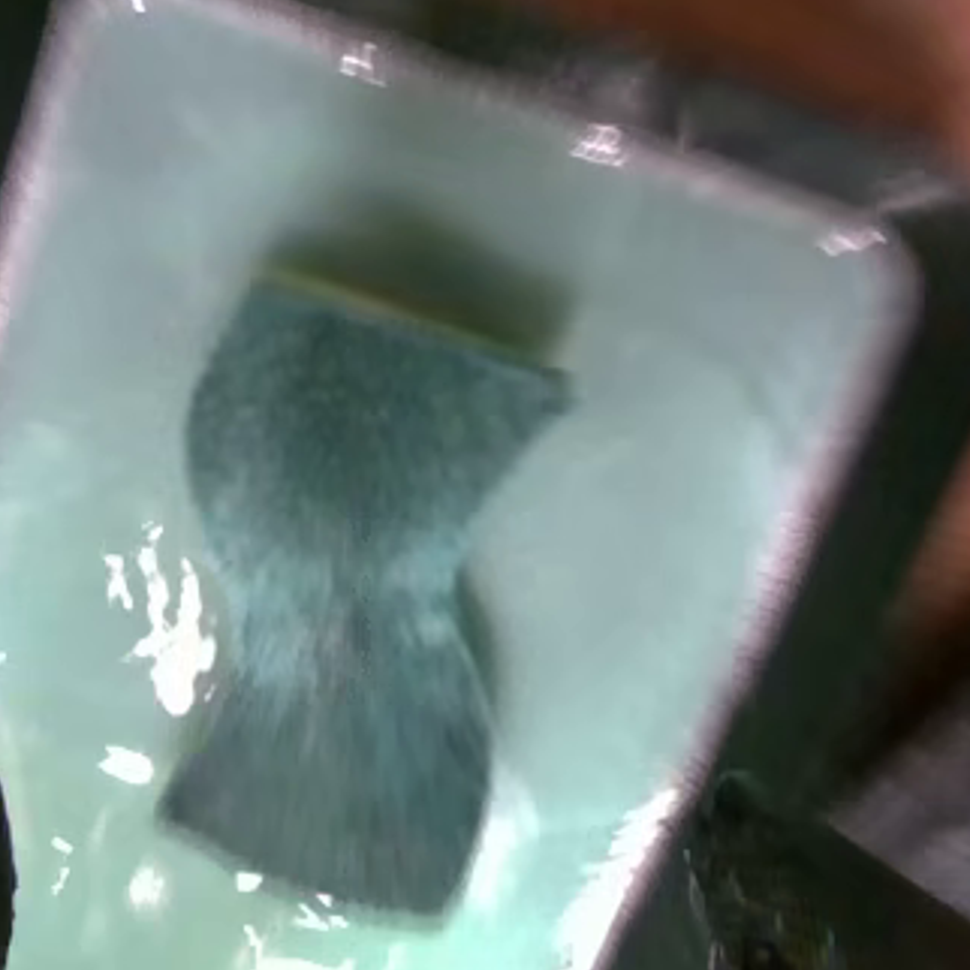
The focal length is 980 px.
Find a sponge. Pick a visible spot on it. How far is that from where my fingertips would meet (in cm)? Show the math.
Where the fingertips would meet: at (342, 823), depth ≈ 9.5 cm
Sponge: at (362, 582), depth ≈ 18.5 cm
Forward = object depth − fingertip depth = 18.5 − 9.5 = 9.0 cm
Right of the fingertips ≈ 0.3 cm
Down from the fingertips ≈ -1.4 cm
Straight-line distance = √(forward² + right² + down²) = √(9.0² + 0.3² + (-1.4)²) = 9.1 cm
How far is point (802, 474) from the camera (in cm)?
19.6
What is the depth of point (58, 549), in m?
0.209
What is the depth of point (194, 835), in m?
0.195
